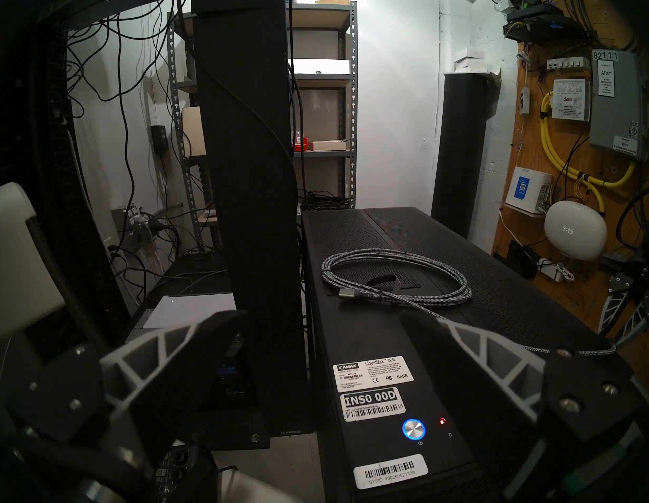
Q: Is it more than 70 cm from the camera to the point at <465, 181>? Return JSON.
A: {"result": true}
